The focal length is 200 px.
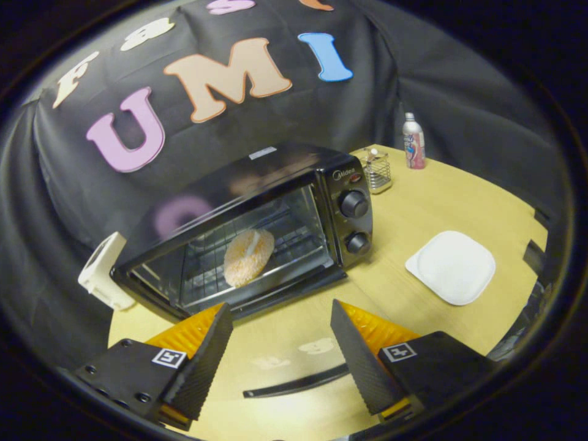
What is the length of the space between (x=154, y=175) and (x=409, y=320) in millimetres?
837

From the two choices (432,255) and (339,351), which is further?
(432,255)

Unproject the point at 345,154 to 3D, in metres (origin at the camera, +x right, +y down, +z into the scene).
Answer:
(0.063, -0.093, 0.229)

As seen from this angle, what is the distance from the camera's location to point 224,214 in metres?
0.194

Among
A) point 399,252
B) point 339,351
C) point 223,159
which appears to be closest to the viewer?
point 339,351

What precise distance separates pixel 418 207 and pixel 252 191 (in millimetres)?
360

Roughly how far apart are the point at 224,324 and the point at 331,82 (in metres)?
0.880

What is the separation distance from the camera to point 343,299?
0.254m

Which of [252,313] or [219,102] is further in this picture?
[219,102]

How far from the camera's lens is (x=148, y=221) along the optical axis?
0.267 m

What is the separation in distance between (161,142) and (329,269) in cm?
69.4

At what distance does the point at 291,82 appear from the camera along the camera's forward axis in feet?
1.839

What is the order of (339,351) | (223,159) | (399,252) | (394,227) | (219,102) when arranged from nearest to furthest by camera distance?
(339,351) → (399,252) → (394,227) → (219,102) → (223,159)

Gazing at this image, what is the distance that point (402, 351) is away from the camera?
5.9 cm

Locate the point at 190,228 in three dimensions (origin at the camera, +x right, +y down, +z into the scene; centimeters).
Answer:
(-10.5, 0.9, 18.6)

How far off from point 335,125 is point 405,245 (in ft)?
2.074

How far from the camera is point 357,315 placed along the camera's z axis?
0.113 metres

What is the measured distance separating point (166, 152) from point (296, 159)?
56.4cm

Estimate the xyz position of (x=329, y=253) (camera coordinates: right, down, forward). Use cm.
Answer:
(5.0, 5.3, 27.4)

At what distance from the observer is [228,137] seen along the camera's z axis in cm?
61.2

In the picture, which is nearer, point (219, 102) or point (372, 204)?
point (372, 204)

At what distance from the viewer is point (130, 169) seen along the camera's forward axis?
538 millimetres

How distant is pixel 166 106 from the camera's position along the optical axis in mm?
466
